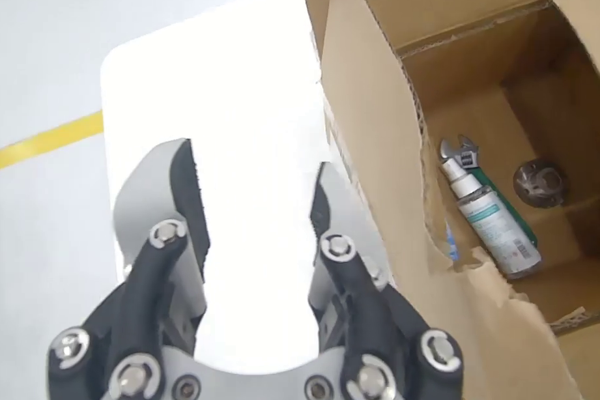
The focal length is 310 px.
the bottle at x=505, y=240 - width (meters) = 0.04
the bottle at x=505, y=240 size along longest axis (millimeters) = 143
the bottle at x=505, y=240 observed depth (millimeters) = 314
